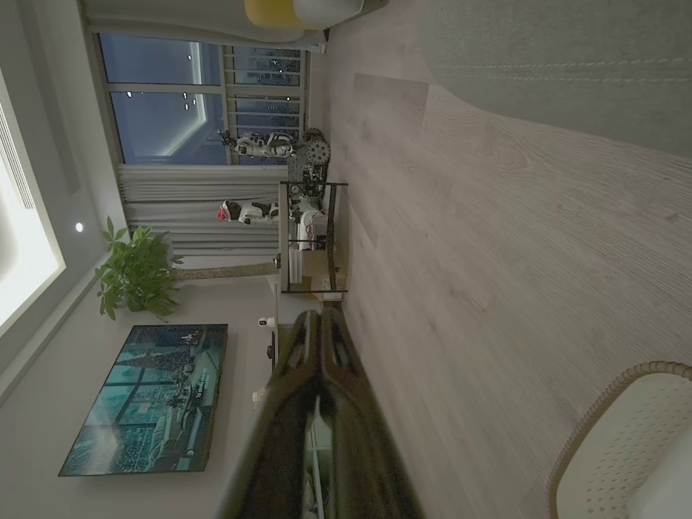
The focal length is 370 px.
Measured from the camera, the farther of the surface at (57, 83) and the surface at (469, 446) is the surface at (57, 83).
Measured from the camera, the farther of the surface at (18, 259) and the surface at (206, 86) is the surface at (206, 86).
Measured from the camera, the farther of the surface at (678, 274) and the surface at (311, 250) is the surface at (311, 250).
